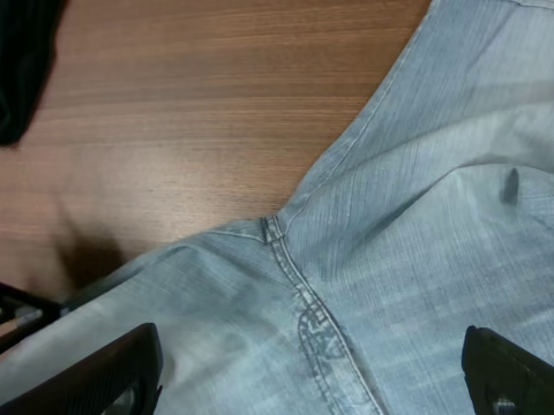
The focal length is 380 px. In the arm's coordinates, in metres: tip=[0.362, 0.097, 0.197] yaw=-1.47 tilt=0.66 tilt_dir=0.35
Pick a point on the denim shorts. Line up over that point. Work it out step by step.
Denim shorts: pixel (436, 235)
Spot straight below the gripper: (371, 302)
Gap right in the picture ≈ 0.052 m
Gap up in the picture ≈ 0.052 m
Picture right, in the arm's axes = (cos(yaw), sin(yaw)) = (cos(-1.47), sin(-1.47)) = (0.101, -0.995)
Picture up, in the arm's axes = (-sin(yaw), cos(yaw)) = (0.995, 0.101)
Move = gap right × picture right + gap up × picture up = 0.052 × (0.101, -0.995) + 0.052 × (0.995, 0.101) = (0.057, -0.046) m
Goal = tip + move = (0.362, 0.097) + (0.057, -0.046) = (0.419, 0.051) m
Length of the move = √(0.057² + (-0.046)²) = 0.073 m
Lined up to begin with (within 0.02 m)? 0.073 ≥ 0.02, so no
